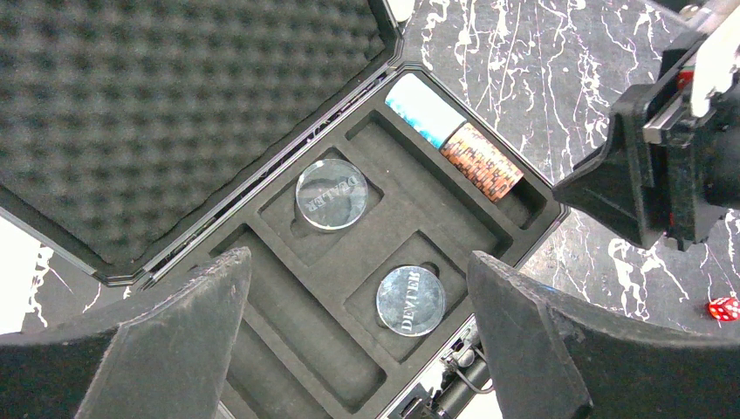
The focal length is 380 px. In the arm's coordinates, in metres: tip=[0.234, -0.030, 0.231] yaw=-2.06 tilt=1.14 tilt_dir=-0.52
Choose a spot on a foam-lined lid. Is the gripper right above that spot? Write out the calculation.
Foam-lined lid: pixel (161, 91)
Spot straight below the gripper: (347, 287)
Gap right in the picture ≈ -0.145 m
Gap up in the picture ≈ 0.141 m
Picture right, in the arm's axes = (cos(yaw), sin(yaw)) = (cos(-2.06), sin(-2.06)) = (-0.470, -0.883)
Picture up, in the arm's axes = (-sin(yaw), cos(yaw)) = (0.883, -0.470)
Move = gap right × picture right + gap up × picture up = -0.145 × (-0.470, -0.883) + 0.141 × (0.883, -0.470) = (0.193, 0.062) m
Goal = tip + move = (0.234, -0.030) + (0.193, 0.062) = (0.427, 0.032) m
Length of the move = √(0.193² + 0.062²) = 0.203 m
Lined up (within 0.02 m)? 0.203 ≥ 0.02, so no
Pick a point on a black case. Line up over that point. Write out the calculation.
Black case: pixel (322, 366)
Spot straight below the gripper: (347, 287)
Gap right in the picture ≈ -0.020 m
Gap up in the picture ≈ -0.063 m
Picture right, in the arm's axes = (cos(yaw), sin(yaw)) = (cos(-2.06), sin(-2.06)) = (-0.470, -0.883)
Picture up, in the arm's axes = (-sin(yaw), cos(yaw)) = (0.883, -0.470)
Move = gap right × picture right + gap up × picture up = -0.020 × (-0.470, -0.883) + (-0.063) × (0.883, -0.470) = (-0.046, 0.047) m
Goal = tip + move = (0.234, -0.030) + (-0.046, 0.047) = (0.188, 0.017) m
Length of the move = √((-0.046)² + 0.047²) = 0.066 m
Lined up before the move (within 0.02 m)? 0.066 ≥ 0.02, so no
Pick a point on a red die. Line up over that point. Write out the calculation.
Red die: pixel (722, 305)
Spot straight below the gripper: (347, 287)
Gap right in the picture ≈ 0.372 m
Gap up in the picture ≈ -0.013 m
Picture right, in the arm's axes = (cos(yaw), sin(yaw)) = (cos(-2.06), sin(-2.06)) = (-0.470, -0.883)
Picture up, in the arm's axes = (-sin(yaw), cos(yaw)) = (0.883, -0.470)
Move = gap right × picture right + gap up × picture up = 0.372 × (-0.470, -0.883) + (-0.013) × (0.883, -0.470) = (-0.186, -0.322) m
Goal = tip + move = (0.234, -0.030) + (-0.186, -0.322) = (0.048, -0.352) m
Length of the move = √((-0.186)² + (-0.322)²) = 0.372 m
Lined up before the move (within 0.02 m)? 0.372 ≥ 0.02, so no
